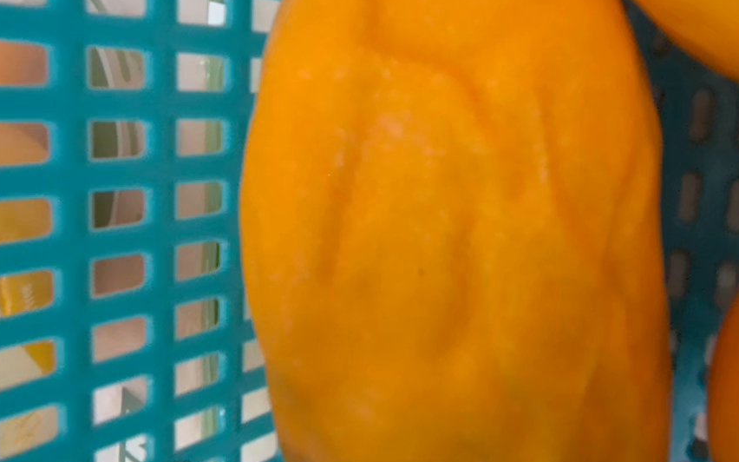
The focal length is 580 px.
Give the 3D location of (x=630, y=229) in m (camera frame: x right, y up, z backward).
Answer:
(0.034, 0.000, -0.073)

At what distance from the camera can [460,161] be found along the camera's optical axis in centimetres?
7.1

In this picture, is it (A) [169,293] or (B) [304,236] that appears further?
(A) [169,293]

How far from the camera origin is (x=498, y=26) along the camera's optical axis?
0.070 m

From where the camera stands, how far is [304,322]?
0.273ft

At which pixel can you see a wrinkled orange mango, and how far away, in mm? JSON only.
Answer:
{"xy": [456, 235], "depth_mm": 73}

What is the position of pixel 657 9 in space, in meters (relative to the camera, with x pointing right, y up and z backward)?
(0.039, 0.028, -0.072)

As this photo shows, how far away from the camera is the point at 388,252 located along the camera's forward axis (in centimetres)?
7.6

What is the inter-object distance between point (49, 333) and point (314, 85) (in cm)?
5.5

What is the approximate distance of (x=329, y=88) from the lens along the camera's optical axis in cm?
7.4

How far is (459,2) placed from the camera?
0.071 m

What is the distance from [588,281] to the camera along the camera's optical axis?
7.2cm

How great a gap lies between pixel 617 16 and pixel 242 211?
58 millimetres

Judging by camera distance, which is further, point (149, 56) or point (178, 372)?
point (178, 372)

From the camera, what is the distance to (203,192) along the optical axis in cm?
11.3

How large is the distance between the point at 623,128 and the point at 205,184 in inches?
2.99

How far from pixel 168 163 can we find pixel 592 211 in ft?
0.229
